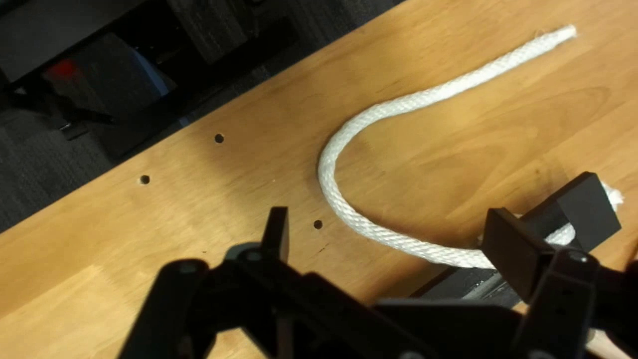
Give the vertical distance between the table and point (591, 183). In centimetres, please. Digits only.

2.7

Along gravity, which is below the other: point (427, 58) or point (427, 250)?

point (427, 58)

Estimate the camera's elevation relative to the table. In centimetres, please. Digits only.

37.5

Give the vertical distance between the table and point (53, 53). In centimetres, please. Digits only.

3.8

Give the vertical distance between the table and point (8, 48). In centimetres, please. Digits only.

4.0

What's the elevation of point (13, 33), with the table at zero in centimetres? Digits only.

4.0

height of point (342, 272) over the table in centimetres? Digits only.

0.0

